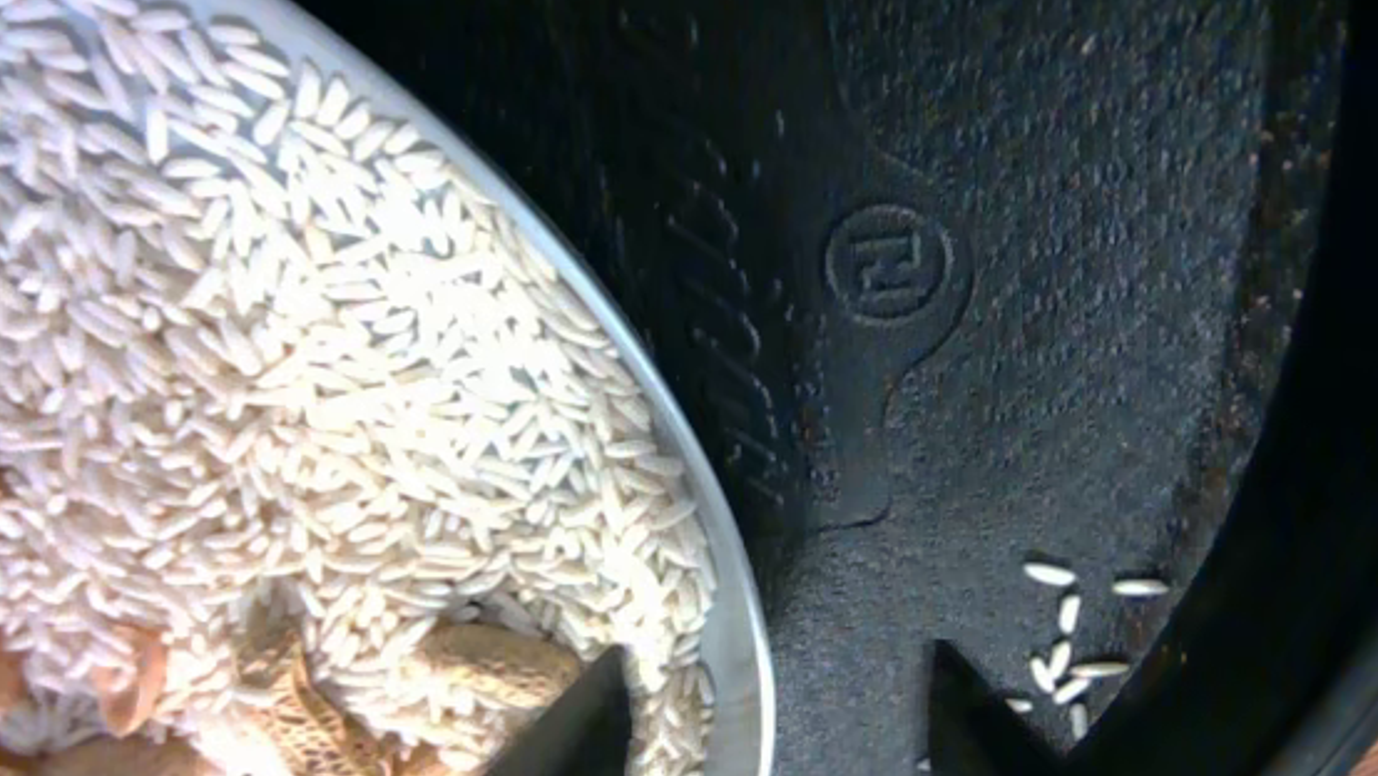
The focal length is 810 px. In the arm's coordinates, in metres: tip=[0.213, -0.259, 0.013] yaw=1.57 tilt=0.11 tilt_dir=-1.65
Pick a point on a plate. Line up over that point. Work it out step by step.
Plate: pixel (742, 635)
Where the gripper would land: (794, 580)
Error right in the image ≈ -0.007 m
Error up in the image ≈ -0.005 m
Image right, in the arm's axes = (cos(yaw), sin(yaw)) = (cos(1.57), sin(1.57)) = (0.001, 1.000)
Image up, in the arm's axes = (-sin(yaw), cos(yaw)) = (-1.000, 0.001)
Move = error right * image right + error up * image up = -0.007 * (0.001, 1.000) + (-0.005) * (-1.000, 0.001) = (0.005, -0.007) m
Goal = tip + move = (0.213, -0.259) + (0.005, -0.007) = (0.218, -0.266) m
Distance to move = sqrt(0.005^2 + (-0.007)^2) = 0.009 m
Already lined up (within 0.02 m)? 0.009 < 0.02, so yes
